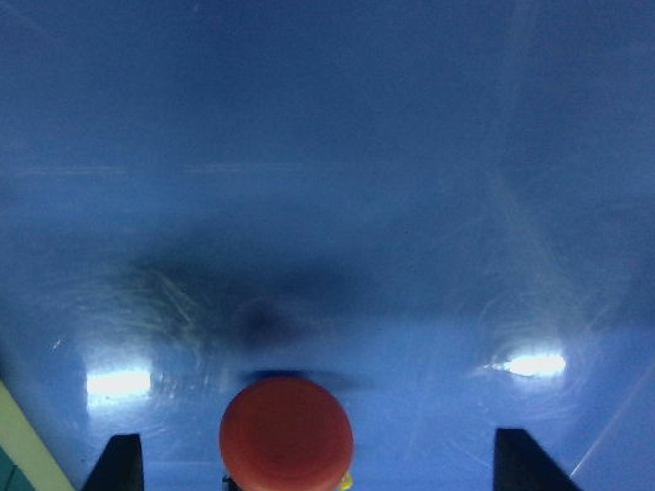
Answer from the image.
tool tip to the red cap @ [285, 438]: 0.8 centimeters
